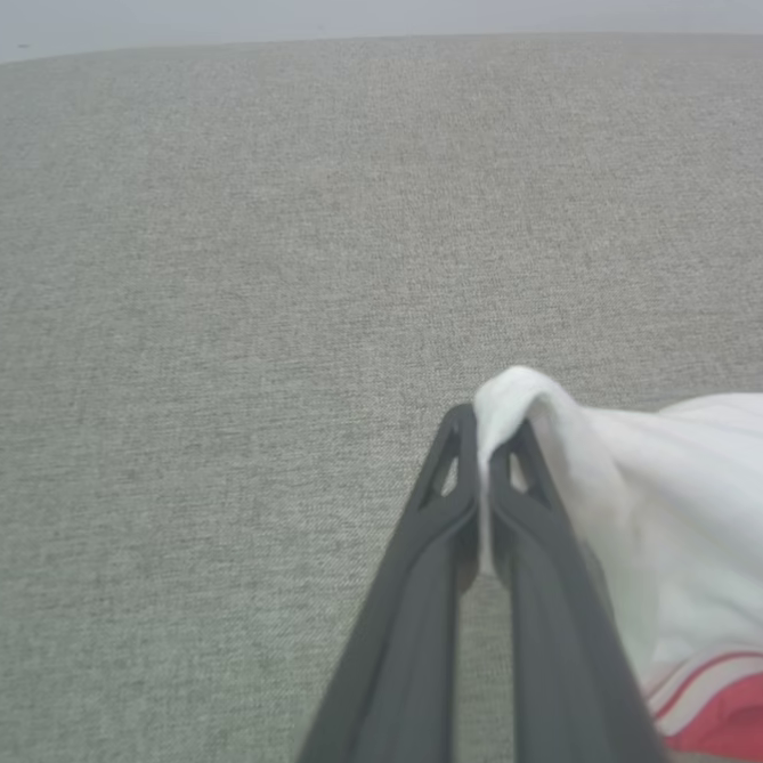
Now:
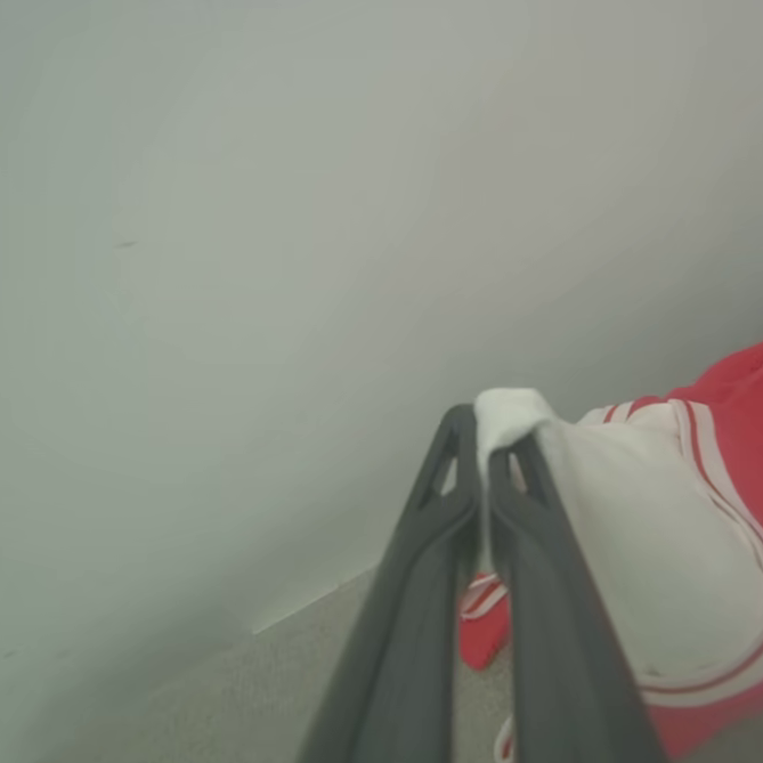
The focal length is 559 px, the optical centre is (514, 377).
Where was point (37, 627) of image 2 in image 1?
[8, 54]
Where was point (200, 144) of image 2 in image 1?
out of view
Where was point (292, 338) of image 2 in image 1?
out of view
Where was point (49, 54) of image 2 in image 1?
out of view
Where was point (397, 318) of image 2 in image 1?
out of view
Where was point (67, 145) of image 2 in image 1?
out of view
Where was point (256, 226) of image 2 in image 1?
out of view
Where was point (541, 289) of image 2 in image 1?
out of view
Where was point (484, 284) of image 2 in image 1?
out of view
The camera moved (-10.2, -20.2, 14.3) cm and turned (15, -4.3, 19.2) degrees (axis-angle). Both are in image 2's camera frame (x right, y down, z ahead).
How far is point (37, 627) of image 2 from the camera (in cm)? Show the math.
Same point in image 1: (8, 54)
Lens distortion: too large to triangulate
Estimated depth ≈ 43.4 cm
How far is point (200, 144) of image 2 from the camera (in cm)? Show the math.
Same point in image 1: out of view, so can't triangulate
Estimated depth ≈ 30.3 cm
